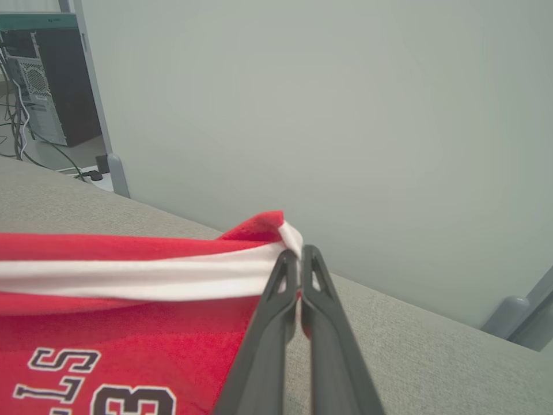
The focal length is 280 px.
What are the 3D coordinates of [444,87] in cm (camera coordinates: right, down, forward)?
(23.2, -16.5, 38.6)

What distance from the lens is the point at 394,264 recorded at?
1.735ft

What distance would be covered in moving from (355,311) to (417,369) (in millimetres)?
67

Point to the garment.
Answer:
(71, 323)

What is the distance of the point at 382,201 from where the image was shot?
48.9 centimetres

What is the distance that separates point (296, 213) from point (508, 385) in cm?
42.2

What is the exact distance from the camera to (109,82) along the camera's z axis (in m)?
0.588

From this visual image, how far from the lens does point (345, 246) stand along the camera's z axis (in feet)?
1.831

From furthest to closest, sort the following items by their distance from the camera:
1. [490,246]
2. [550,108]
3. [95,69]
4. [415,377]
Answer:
[95,69], [490,246], [550,108], [415,377]

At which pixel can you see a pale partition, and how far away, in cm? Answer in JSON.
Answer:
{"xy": [330, 104], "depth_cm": 45.8}

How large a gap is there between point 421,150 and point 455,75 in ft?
0.349

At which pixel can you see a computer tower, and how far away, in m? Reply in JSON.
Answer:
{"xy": [42, 81], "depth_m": 0.959}

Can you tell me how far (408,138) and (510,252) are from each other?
0.833 ft

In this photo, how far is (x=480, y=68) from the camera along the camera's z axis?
360 millimetres

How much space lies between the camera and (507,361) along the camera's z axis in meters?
0.210

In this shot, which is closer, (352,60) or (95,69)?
(352,60)

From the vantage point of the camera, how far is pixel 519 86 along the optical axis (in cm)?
34.9

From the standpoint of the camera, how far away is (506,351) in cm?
22.0

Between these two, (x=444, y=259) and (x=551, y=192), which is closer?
(x=551, y=192)

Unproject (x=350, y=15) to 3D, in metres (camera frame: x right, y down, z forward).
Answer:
(0.101, -0.260, 0.395)
